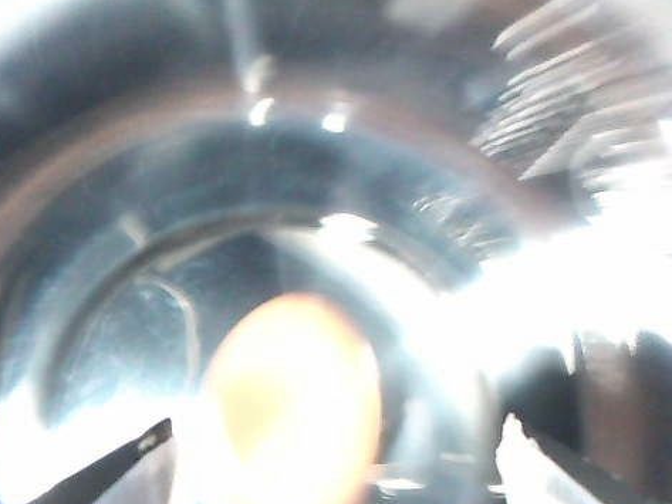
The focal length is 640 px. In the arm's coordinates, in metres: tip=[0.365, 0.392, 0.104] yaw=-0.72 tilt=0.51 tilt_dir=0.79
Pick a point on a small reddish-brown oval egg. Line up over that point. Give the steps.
Small reddish-brown oval egg: at (291, 419)
Spot straight below the gripper: (332, 421)
Offset right in the image ≈ -0.013 m
Offset up in the image ≈ 0.001 m
Image right, in the arm's axes = (cos(yaw), sin(yaw)) = (cos(-0.72), sin(-0.72)) = (0.752, -0.659)
Image up, in the arm's axes = (-sin(yaw), cos(yaw)) = (0.659, 0.752)
Move = offset right × image right + offset up × image up = -0.013 × (0.752, -0.659) + 0.001 × (0.659, 0.752) = (-0.009, 0.009) m
New position = tip + move = (0.365, 0.392) + (-0.009, 0.009) = (0.356, 0.401) m
Distance to move = √((-0.009)² + 0.009²) = 0.013 m
Lined up already (within 0.02 m)? 0.013 < 0.02, so yes
